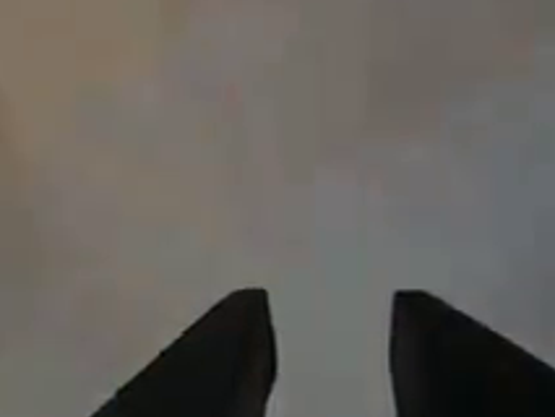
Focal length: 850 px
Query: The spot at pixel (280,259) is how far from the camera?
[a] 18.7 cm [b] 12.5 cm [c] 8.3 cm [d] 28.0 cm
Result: [a] 18.7 cm
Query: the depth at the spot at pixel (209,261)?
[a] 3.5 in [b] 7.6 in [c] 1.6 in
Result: [b] 7.6 in
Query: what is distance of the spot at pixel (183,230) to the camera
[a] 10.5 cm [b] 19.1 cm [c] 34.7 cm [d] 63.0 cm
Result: [b] 19.1 cm
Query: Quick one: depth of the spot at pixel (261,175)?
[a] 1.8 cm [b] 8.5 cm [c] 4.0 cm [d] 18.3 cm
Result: [d] 18.3 cm
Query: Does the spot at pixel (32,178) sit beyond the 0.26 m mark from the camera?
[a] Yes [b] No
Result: [b] No
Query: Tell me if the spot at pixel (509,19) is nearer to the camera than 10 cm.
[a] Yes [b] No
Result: [b] No
